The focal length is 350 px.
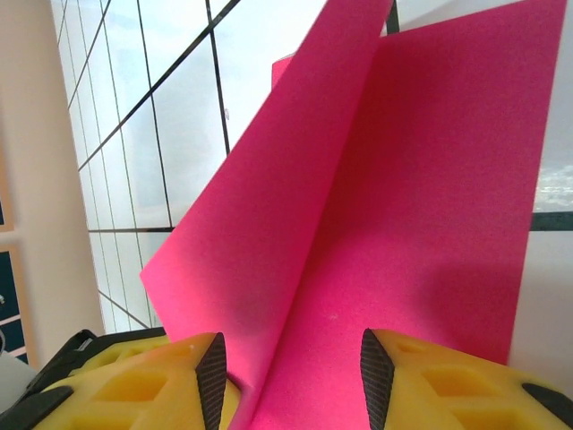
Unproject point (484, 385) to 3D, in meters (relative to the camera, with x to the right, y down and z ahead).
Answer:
(0.036, 0.030, 0.063)

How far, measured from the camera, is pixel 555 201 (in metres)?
0.07

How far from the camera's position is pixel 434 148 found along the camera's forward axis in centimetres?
9.1

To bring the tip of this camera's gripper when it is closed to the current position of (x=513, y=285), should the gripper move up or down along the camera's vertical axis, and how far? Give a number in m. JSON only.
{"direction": "up", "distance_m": 0.019}

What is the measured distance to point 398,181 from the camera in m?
0.10

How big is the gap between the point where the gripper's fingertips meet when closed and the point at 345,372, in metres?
0.04

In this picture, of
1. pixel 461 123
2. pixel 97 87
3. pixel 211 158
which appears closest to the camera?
pixel 461 123

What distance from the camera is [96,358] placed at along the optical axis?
0.470 feet

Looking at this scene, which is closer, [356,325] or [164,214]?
[356,325]

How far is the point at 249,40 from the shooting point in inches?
5.84

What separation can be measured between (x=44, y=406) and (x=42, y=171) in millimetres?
640

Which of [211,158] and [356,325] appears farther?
[211,158]

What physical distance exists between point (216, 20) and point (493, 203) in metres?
0.15

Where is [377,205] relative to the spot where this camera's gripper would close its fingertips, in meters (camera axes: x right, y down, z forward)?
(0.026, -0.038, 0.014)

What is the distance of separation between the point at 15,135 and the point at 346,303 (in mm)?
651

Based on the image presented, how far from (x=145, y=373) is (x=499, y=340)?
0.08m

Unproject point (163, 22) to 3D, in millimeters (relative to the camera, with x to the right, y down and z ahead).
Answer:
(-76, -121, 217)

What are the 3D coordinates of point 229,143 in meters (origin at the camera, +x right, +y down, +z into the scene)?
(-0.028, -0.037, 0.174)

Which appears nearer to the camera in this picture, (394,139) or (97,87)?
(394,139)

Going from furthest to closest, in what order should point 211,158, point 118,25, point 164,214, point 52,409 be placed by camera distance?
1. point 118,25
2. point 164,214
3. point 211,158
4. point 52,409

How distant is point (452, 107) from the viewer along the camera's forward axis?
8.6 centimetres

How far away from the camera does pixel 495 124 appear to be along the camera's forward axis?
3.11 inches

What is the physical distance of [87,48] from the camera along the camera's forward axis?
398 millimetres

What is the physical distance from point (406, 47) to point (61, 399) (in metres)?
0.11

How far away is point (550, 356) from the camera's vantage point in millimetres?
77

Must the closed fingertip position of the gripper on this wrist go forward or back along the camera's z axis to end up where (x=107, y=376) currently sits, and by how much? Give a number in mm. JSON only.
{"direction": "back", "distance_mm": 25}
